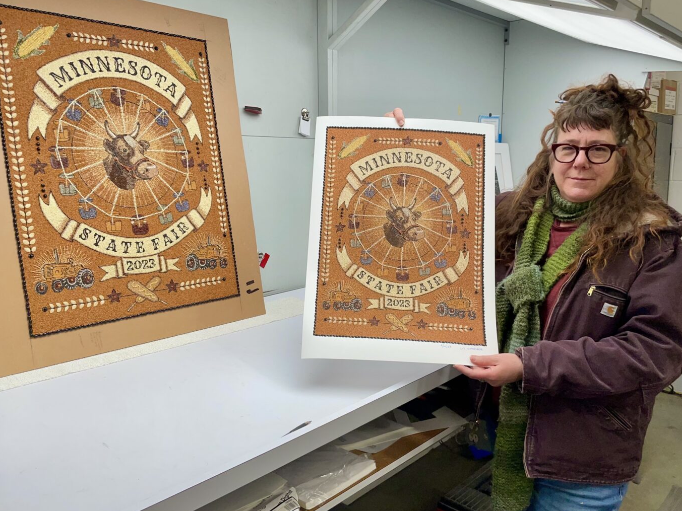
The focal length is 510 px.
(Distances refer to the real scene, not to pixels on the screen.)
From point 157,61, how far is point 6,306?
641mm

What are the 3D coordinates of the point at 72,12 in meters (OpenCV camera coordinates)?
(-0.58, -0.52, 1.09)

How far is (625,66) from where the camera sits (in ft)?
7.15

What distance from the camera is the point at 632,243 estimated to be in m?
1.05

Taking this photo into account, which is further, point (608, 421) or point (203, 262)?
point (203, 262)

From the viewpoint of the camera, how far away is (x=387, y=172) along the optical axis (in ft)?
3.74

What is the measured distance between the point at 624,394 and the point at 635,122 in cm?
60

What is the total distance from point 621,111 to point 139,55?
109cm

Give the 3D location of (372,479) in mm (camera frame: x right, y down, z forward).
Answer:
(66, 475, 1085)

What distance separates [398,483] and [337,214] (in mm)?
1452

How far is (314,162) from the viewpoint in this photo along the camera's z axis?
110 cm

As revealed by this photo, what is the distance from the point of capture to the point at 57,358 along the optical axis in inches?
42.0

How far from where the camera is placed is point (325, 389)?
102cm

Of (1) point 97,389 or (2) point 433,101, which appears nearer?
(1) point 97,389

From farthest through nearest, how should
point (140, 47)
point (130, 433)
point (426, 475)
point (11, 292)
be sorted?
point (426, 475), point (140, 47), point (11, 292), point (130, 433)

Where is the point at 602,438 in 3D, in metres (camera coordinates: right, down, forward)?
(0.55, 0.38, 1.08)

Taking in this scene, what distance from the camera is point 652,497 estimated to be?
219cm

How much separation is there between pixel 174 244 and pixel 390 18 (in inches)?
51.4

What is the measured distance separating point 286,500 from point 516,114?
221 centimetres

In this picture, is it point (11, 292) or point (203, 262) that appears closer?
point (11, 292)

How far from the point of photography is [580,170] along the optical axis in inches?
44.2

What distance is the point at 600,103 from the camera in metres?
1.11

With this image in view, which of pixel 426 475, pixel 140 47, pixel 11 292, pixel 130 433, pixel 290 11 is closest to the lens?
pixel 130 433
